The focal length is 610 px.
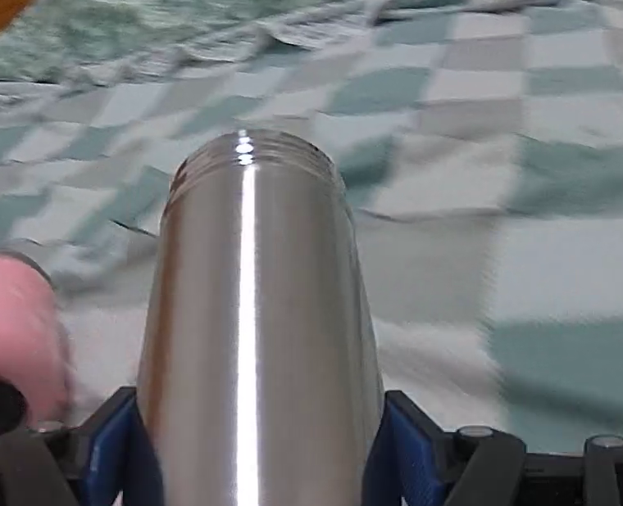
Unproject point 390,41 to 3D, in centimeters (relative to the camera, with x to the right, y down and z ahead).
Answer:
(10.1, -26.4, 72.9)

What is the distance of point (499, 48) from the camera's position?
62.2cm

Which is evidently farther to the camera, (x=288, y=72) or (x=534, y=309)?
(x=288, y=72)

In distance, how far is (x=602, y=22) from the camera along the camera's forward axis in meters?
0.634

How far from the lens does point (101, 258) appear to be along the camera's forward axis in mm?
433

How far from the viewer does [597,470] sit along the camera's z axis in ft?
0.259

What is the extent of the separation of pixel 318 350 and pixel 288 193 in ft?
0.142

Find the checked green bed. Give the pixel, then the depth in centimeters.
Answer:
(589, 256), 30.8 centimeters

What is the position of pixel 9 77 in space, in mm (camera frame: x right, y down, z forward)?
(-594, -352, 1069)

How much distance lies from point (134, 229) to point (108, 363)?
0.489 ft

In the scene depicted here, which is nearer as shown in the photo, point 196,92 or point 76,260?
point 76,260

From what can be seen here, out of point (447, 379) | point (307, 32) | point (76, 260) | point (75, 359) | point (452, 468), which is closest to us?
point (452, 468)

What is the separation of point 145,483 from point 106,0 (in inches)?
46.07

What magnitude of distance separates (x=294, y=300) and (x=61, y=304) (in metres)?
0.328

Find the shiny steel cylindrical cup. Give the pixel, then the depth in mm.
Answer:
[257,346], 116 mm

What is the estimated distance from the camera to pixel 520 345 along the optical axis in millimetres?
264

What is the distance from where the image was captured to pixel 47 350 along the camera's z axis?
28.8 centimetres

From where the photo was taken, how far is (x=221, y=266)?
0.130m

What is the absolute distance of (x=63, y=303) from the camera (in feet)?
1.321
